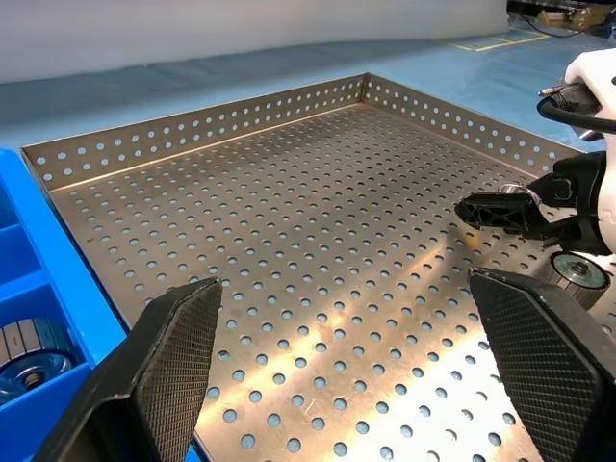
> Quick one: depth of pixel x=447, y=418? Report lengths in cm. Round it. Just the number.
19
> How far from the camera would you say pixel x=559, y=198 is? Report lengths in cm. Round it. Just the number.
24
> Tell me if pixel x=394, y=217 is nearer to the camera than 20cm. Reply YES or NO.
NO
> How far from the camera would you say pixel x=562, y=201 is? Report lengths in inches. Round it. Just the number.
9
